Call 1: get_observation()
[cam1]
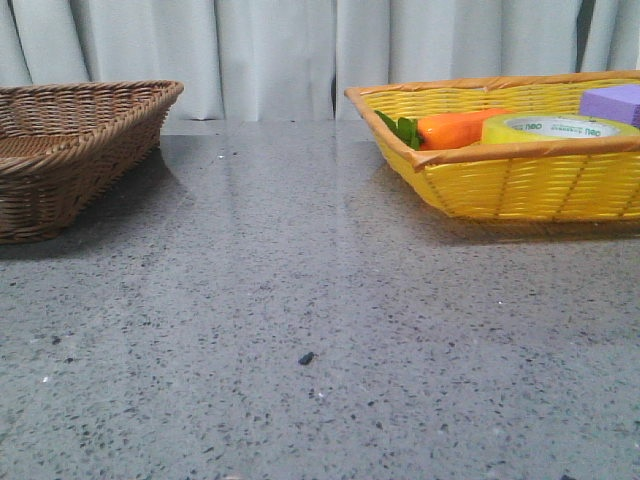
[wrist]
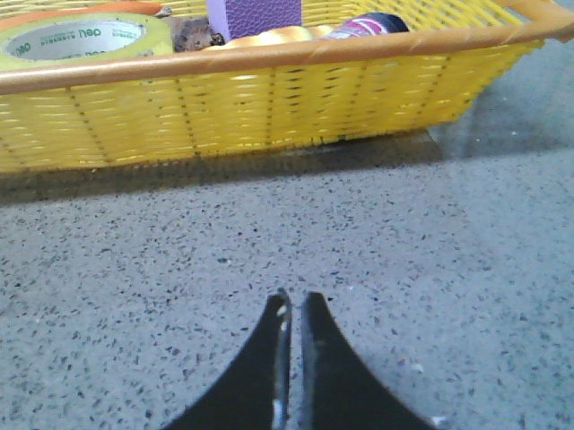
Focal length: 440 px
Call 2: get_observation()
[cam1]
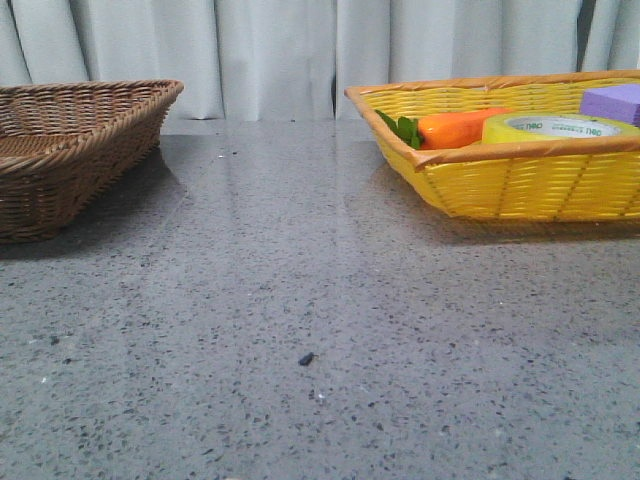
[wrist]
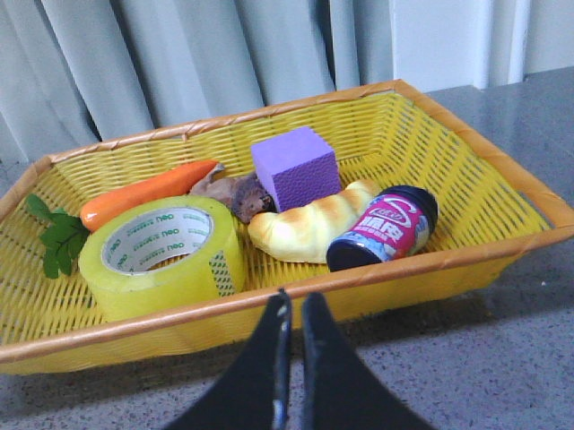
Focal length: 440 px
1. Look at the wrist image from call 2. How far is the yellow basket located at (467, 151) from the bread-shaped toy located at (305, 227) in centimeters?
13.2 cm.
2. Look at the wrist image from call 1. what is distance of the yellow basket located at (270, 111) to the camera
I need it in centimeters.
21.7 cm.
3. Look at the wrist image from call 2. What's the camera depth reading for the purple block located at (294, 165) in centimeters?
36.3 cm.
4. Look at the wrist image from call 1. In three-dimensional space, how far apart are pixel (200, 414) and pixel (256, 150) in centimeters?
20.8 cm.
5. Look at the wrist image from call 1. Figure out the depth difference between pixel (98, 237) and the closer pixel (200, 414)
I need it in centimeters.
14.0 cm.
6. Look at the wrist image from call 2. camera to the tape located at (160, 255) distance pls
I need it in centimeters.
37.3 cm.
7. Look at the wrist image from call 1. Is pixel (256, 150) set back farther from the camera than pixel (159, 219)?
Yes.
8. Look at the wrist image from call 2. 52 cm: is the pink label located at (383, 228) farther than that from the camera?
No.
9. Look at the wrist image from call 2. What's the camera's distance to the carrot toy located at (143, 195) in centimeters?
41.4 cm.
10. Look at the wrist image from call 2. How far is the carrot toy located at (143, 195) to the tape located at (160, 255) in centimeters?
7.3 cm.
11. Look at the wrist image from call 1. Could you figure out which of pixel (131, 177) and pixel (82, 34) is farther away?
Pixel (82, 34).
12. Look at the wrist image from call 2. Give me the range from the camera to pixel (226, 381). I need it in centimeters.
7.5 cm.
